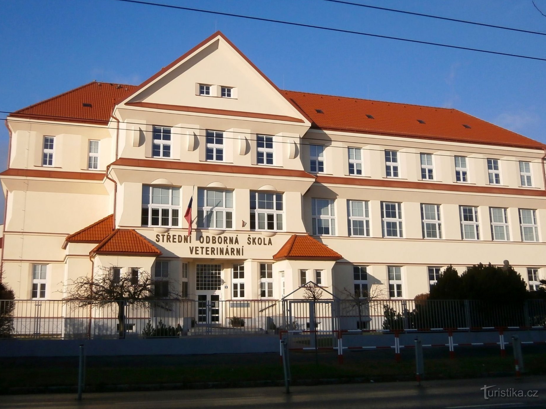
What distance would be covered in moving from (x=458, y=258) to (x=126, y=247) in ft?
65.5

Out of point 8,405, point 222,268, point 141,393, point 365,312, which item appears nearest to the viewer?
point 8,405

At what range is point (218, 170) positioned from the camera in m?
30.5

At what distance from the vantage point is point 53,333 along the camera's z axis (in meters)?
20.6

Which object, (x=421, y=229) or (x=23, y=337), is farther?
(x=421, y=229)

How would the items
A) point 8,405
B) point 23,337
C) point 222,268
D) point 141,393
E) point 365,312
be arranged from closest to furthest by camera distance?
1. point 8,405
2. point 141,393
3. point 23,337
4. point 365,312
5. point 222,268

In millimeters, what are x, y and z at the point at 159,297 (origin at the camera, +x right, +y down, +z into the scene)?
(-4868, 4008, 25653)

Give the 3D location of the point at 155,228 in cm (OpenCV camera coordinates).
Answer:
(-574, 119, 2906)

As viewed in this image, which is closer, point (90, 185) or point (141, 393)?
point (141, 393)

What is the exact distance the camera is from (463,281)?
2553cm

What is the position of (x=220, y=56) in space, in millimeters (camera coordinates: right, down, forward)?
(-2871, -8049, 32401)

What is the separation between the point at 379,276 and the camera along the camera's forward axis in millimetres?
33978

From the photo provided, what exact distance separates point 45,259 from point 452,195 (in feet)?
78.5

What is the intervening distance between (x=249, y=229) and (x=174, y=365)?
13.4 metres

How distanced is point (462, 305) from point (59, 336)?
49.2 feet

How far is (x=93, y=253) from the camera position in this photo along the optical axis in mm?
27279

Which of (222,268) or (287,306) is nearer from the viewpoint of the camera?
(287,306)

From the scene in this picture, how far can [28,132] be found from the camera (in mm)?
32202

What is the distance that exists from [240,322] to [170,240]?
781 cm

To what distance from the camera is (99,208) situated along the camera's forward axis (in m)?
32.6

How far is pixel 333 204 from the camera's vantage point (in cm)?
3432

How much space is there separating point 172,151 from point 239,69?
6087mm

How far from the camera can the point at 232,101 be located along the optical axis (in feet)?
105
